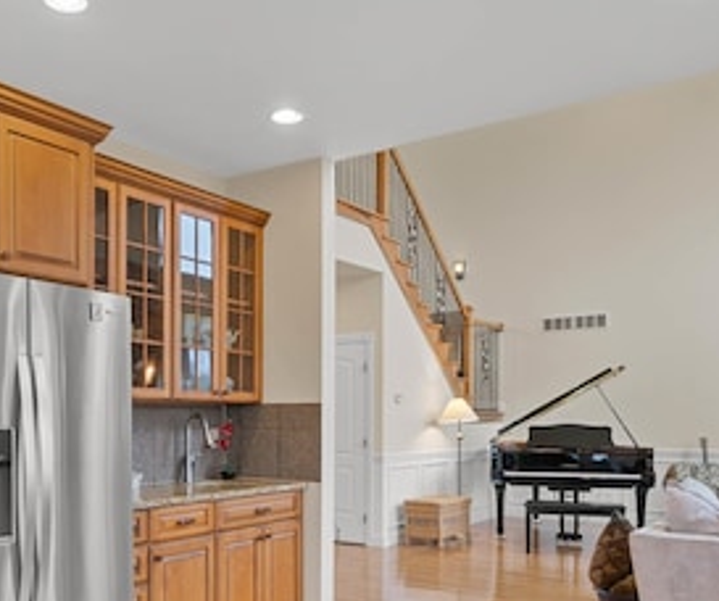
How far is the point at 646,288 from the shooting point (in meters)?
9.54

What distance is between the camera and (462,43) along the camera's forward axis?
138 inches

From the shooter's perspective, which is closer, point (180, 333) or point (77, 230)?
point (77, 230)

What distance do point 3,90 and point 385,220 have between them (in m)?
5.19

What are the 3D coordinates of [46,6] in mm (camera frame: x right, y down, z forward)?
(-1159, -1051, 3033)

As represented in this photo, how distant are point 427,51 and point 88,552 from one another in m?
2.47

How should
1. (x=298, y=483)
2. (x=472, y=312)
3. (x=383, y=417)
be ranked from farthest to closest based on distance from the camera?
(x=472, y=312) → (x=383, y=417) → (x=298, y=483)

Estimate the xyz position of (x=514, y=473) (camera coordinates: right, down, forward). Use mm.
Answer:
(1527, 1764, 8084)

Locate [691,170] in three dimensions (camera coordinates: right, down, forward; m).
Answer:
(3.54, -1.32, 9.51)

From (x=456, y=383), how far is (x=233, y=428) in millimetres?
4809

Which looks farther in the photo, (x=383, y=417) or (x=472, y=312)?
(x=472, y=312)

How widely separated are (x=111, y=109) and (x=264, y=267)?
1.44m

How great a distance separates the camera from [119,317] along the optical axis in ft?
10.6

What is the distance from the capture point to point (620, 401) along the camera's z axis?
372 inches

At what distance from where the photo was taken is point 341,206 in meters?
7.32

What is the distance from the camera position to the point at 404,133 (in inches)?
182

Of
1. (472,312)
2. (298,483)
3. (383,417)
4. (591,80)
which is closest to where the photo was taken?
(591,80)

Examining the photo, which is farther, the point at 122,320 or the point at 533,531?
the point at 533,531

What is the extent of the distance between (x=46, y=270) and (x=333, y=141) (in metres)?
1.93

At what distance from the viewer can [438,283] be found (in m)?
9.82

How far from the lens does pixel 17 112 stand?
3.25 meters

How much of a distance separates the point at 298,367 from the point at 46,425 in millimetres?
2209

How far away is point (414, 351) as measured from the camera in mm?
8603
